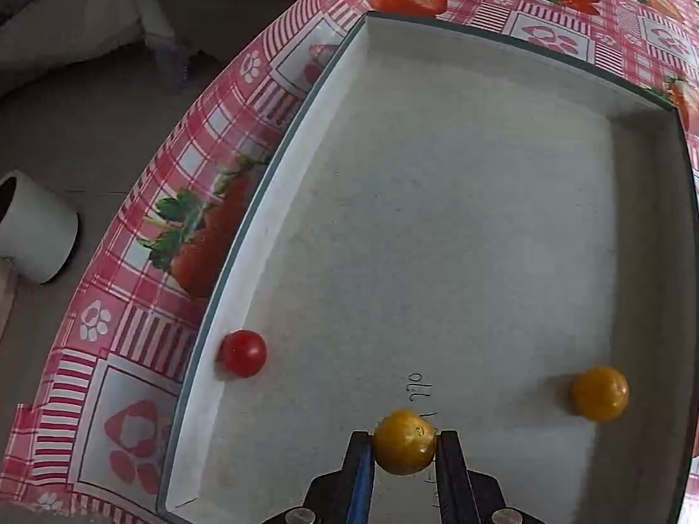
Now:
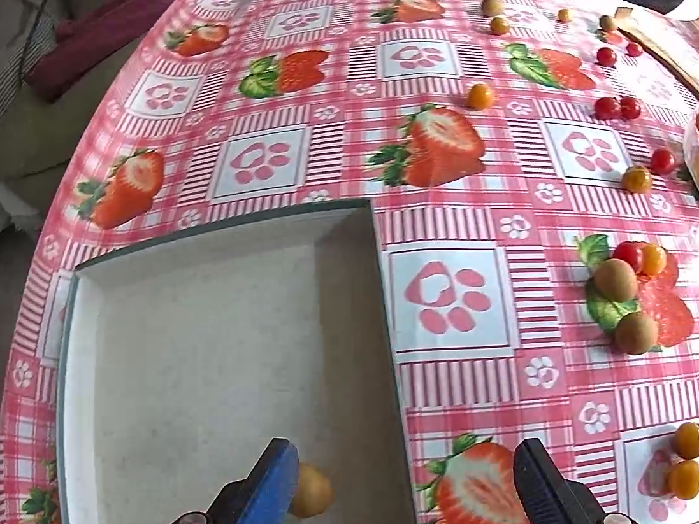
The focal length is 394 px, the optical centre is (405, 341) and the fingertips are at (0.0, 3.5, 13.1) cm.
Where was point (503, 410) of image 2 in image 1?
out of view
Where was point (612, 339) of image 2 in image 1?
out of view
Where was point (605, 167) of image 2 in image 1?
out of view
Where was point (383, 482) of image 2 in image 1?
[646, 320]
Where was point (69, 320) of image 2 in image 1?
[344, 46]
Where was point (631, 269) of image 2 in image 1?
out of view
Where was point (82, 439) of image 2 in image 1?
[302, 156]
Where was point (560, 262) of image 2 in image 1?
out of view
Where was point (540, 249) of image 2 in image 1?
out of view
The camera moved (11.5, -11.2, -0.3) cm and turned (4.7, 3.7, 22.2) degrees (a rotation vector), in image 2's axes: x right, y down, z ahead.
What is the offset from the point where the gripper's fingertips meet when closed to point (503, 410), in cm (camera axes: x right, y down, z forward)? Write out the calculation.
Same point in image 1: out of view, so can't triangulate
Depth ~ 20.3 cm
Right of the camera ~ 5.2 cm
Down from the camera ~ 3.7 cm
From the fingertips = (right, down, depth) - fingertips = (5.2, 3.7, 20.3) - (0.0, 3.5, 13.1) = (5.2, 0.2, 7.2) cm
Is that point where the fingertips would close? no
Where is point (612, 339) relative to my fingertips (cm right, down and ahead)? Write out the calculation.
Same point in image 1: out of view, so can't triangulate
Depth ~ 21.3 cm
Right of the camera ~ 12.5 cm
Down from the camera ~ -0.1 cm
From the fingertips = (right, down, depth) - fingertips = (12.5, -0.1, 21.3) - (0.0, 3.5, 13.1) = (12.5, -3.6, 8.2) cm
Is that point where the fingertips would close? no
